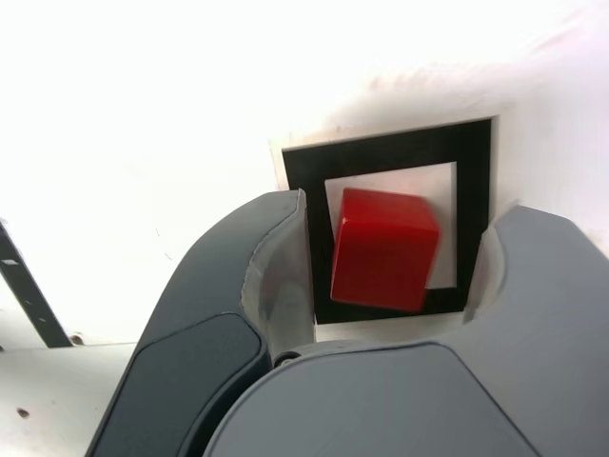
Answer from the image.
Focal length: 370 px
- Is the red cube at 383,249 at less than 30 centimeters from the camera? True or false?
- true
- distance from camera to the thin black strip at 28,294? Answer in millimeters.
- about 233 millimeters
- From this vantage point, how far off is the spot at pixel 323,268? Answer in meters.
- about 0.205 meters
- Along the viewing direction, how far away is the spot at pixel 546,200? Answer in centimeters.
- about 17.6 centimeters
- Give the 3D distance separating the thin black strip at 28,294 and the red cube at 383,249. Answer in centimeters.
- about 22.4 centimeters
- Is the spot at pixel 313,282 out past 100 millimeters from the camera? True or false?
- true
